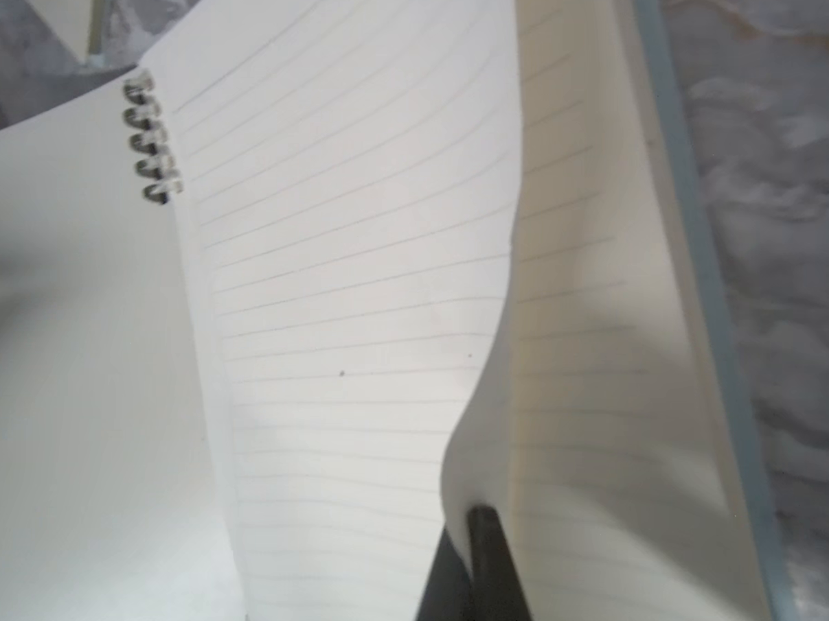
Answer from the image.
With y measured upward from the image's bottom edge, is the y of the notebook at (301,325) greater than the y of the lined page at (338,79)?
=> No
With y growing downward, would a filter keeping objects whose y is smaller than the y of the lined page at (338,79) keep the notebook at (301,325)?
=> No
